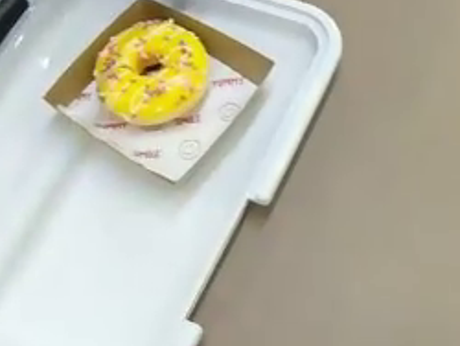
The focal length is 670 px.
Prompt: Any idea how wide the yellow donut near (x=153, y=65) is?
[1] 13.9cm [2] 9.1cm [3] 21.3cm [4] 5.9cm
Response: [2] 9.1cm

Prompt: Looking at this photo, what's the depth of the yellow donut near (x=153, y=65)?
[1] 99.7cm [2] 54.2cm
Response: [2] 54.2cm

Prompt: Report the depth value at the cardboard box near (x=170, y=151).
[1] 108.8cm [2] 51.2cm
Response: [2] 51.2cm

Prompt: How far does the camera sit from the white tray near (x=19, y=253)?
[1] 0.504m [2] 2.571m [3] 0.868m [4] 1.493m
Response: [1] 0.504m

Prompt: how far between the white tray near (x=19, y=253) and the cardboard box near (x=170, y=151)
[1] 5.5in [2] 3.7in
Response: [1] 5.5in

